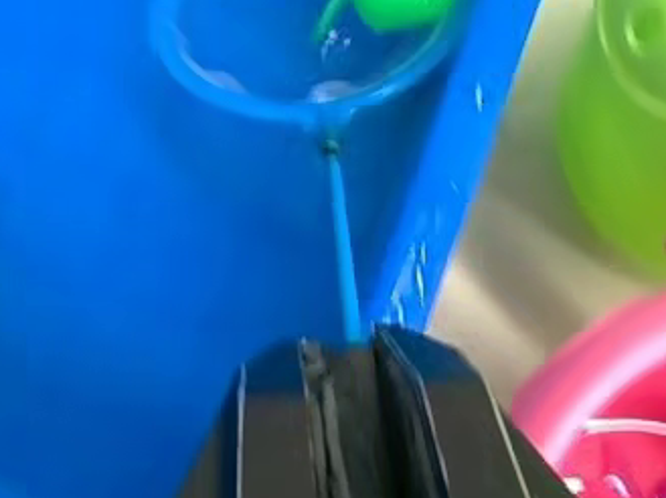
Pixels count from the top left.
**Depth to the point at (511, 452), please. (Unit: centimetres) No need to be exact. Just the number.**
7

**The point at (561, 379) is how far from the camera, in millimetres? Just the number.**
117

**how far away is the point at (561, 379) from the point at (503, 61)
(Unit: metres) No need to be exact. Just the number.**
0.06

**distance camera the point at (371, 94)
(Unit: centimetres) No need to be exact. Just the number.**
18

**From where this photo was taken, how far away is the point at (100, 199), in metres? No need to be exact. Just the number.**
0.19

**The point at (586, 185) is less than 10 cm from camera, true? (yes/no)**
No.

